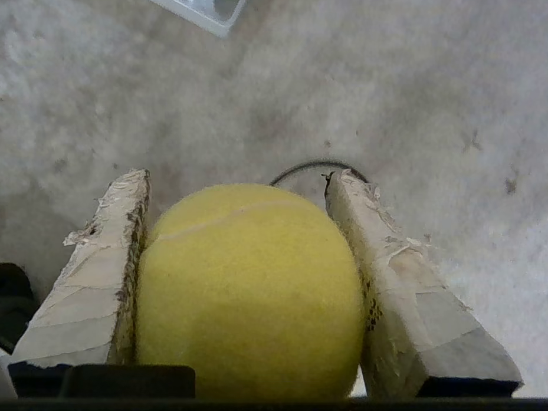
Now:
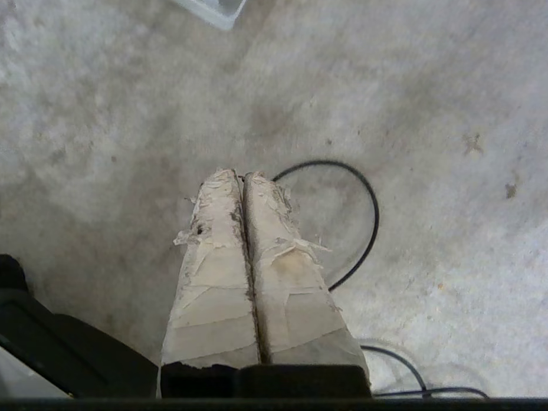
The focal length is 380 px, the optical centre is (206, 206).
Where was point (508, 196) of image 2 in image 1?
[508, 191]
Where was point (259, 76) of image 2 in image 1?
[256, 81]
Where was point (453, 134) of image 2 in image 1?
[451, 132]
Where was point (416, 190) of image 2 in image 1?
[416, 188]
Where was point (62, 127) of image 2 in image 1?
[63, 136]
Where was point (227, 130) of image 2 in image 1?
[226, 134]
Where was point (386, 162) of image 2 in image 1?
[385, 161]
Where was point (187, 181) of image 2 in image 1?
[189, 186]
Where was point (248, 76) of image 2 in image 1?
[245, 80]
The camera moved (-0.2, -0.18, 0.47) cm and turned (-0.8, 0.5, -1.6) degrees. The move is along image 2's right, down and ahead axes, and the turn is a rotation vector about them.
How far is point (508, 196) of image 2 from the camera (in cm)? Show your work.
In image 1: (508, 191)
Lens distortion: small
With the camera's turn undone = (508, 191) rotated by (0.8, -0.5, 1.6) degrees = (503, 194)
Shift in x = 503 - 508 = -5 px, too small to triangulate
Depth by eye ~ 52.0 cm
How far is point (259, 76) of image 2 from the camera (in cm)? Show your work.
In image 1: (256, 81)
Lens distortion: small
With the camera's turn undone = (256, 81) rotated by (0.8, -0.5, 1.6) degrees = (256, 77)
Shift in x = 256 - 259 = -3 px, too small to triangulate
Depth by eye ~ 51.1 cm
